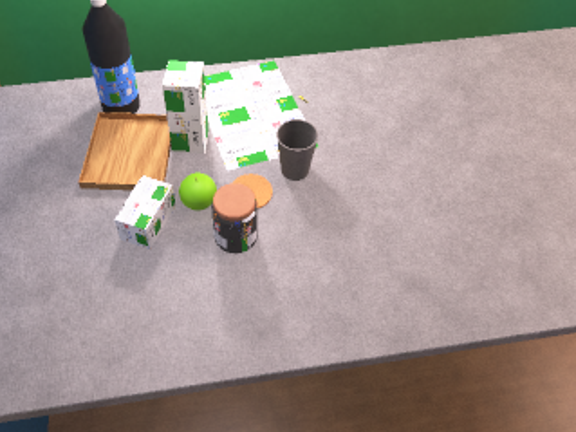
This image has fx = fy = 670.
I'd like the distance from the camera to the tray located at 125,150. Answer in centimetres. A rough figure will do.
143

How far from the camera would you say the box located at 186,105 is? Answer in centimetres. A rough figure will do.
131

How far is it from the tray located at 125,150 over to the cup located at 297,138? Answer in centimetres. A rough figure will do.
38

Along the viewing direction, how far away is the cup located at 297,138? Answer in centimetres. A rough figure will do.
139

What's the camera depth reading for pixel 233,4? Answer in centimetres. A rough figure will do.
179

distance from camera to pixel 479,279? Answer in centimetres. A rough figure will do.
129

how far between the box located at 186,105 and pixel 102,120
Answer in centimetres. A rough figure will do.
27

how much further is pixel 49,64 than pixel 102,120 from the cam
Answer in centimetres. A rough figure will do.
36

